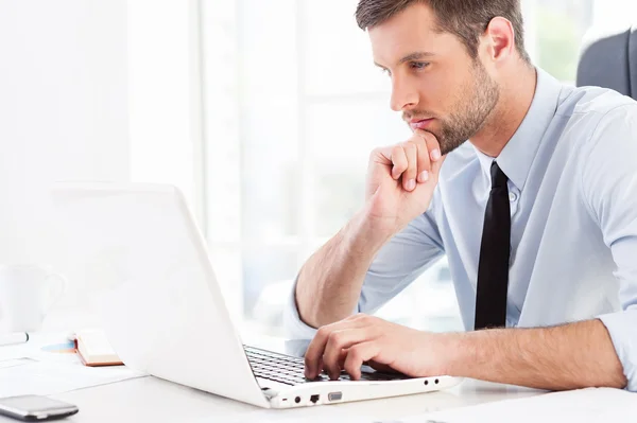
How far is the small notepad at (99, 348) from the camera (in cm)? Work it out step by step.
Opposite edges: (76, 334), (123, 364)
True span ≈ 8.2 cm
Span in pixels = sqrt((123 - 76)^2 + (364 - 334)^2) = 56 px
Focal length ≈ 1510 px
Depth = focal length * true span / span in pixels = 1510 * 8.2 / 56 = 221.1 cm
